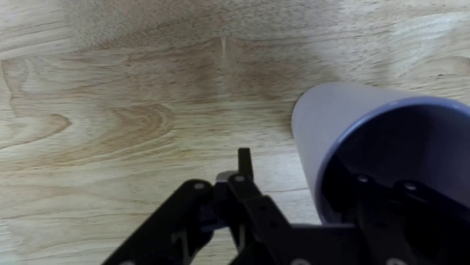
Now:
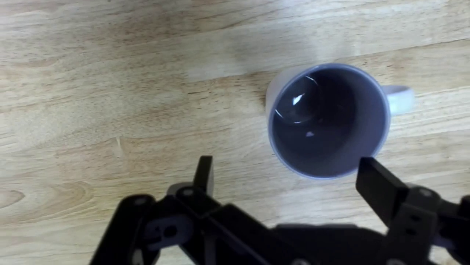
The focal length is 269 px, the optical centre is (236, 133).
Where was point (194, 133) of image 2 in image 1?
[336, 35]
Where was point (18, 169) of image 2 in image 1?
[68, 80]
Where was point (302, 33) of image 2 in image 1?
out of view
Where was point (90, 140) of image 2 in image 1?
[183, 39]
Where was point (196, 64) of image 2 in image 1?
out of view
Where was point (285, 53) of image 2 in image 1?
out of view
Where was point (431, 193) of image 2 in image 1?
on the gripper
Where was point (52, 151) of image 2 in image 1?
[122, 54]
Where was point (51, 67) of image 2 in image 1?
out of view
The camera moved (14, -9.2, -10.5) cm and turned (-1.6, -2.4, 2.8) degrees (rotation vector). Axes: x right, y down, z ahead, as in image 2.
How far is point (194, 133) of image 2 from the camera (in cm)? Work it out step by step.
In image 1: (336, 35)
Lens distortion: small
Corrected for the turn = (336, 35) rotated by (1.6, 2.4, -2.8) degrees = (345, 19)
Parallax in x = 345 - 194 = 151 px
Pixels from centre = 345 - 236 = 109 px
Depth = (focal length * move right - pixels from centre * move ahead) / parallax = (269 * 14 - 109 * (-10.5)) / 151 = (3766 - (-1144.5)) / 151 = 4910.5 / 151 = 32.5 cm
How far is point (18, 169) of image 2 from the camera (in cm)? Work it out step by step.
In image 1: (68, 80)
Lens distortion: small
Corrected for the turn = (68, 80) rotated by (1.6, 2.4, -2.8) degrees = (80, 81)
Parallax in y = 81 - 169 = -88 px
Pixels from centre = 81 - 133 = -52 px
Depth = (focal length * move down - pixels from centre * move ahead) / parallax = (269 * (-9.2) - (-52) * (-10.5)) / (-88) = (-2474.8 - 546) / (-88) = -3020.8 / (-88) = 34.3 cm
